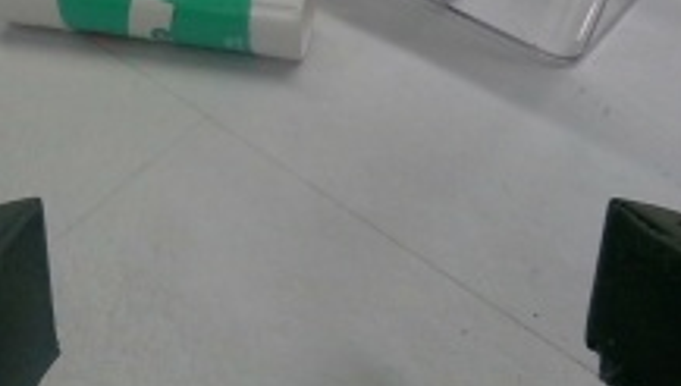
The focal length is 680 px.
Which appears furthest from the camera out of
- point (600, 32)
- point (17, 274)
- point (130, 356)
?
point (600, 32)

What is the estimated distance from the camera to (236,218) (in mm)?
168

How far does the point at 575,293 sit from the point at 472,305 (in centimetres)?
2.4

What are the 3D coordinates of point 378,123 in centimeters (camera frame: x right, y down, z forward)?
(1.0, -1.9, 18.8)

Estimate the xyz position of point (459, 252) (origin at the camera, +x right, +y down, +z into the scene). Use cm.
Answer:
(2.7, 1.4, 16.5)

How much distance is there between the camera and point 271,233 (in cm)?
16.5

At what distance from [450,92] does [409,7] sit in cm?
3.7

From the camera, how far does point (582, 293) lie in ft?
0.529

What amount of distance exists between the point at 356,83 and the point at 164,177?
2.41 inches

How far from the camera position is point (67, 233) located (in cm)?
16.2

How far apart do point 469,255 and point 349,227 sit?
0.094 feet

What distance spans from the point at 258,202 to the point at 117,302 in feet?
0.139

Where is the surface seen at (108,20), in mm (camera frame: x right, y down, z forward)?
(-66, -49, 188)

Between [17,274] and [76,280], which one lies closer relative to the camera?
[17,274]

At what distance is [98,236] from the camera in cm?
16.2

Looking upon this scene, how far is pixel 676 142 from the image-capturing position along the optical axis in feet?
0.621

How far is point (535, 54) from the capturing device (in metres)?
0.206

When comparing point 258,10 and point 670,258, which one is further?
point 258,10

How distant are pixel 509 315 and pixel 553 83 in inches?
2.98

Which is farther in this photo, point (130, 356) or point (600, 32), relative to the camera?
point (600, 32)

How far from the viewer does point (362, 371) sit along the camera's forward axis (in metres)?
0.147

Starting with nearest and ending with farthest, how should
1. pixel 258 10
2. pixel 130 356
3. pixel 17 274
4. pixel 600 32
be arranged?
pixel 17 274, pixel 130 356, pixel 258 10, pixel 600 32

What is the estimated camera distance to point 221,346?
0.485 ft
